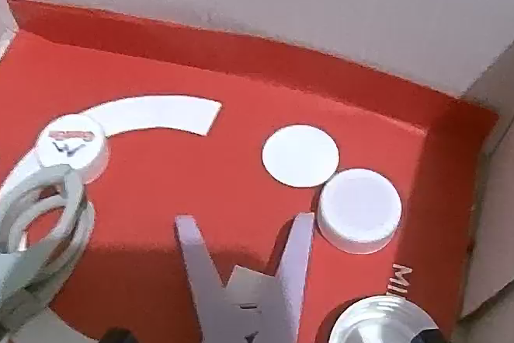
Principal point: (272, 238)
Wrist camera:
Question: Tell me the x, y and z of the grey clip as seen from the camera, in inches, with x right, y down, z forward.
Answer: (-3.6, 0.7, 5.8)

